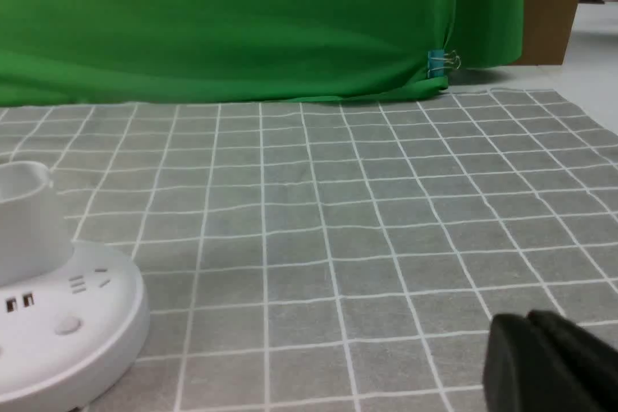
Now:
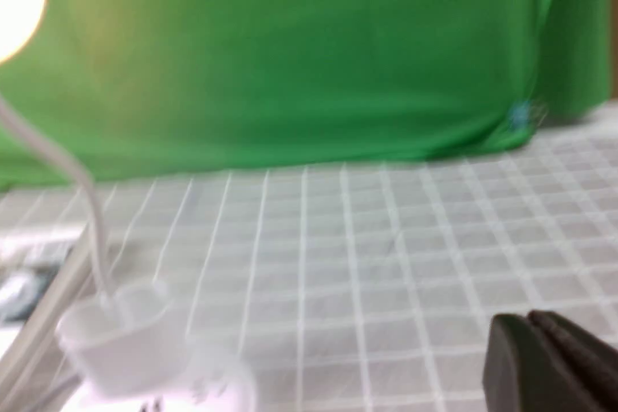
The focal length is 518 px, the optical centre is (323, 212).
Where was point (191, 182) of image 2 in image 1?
[92, 111]
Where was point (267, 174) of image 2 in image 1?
[177, 109]
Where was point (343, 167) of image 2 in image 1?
[259, 107]
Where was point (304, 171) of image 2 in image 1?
[218, 108]
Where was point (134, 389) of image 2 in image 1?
[1, 282]
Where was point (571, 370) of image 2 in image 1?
on the gripper
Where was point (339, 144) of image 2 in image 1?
[255, 83]
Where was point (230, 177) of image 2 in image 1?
[136, 109]
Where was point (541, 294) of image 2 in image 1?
[442, 216]
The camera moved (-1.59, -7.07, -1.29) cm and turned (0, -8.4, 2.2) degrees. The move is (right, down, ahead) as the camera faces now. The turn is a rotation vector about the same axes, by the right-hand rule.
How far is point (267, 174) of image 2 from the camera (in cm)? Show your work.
In image 1: (177, 109)
Lens distortion: small
With the camera's turn undone = (177, 109) rotated by (0, 8.4, -2.2) degrees = (253, 116)
Shift in y = 116 - 174 = -58 px
Pixels from centre = 116 - 212 = -96 px
Depth = (focal length · move down - pixels from centre · move ahead) / shift = (518 · (-7.07) - (-96) · (-1.29)) / (-58) = (-3662.26 - 123.84) / (-58) = -3786.1 / (-58) = 65.3 cm
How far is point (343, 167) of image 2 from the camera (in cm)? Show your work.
In image 1: (259, 107)
Lens distortion: small
With the camera's turn undone = (259, 107) rotated by (0, 8.4, -2.2) degrees = (331, 109)
Shift in y = 109 - 167 = -58 px
Pixels from centre = 109 - 212 = -103 px
Depth = (focal length · move down - pixels from centre · move ahead) / shift = (518 · (-7.07) - (-103) · (-1.29)) / (-58) = (-3662.26 - 132.87) / (-58) = -3795.13 / (-58) = 65.4 cm
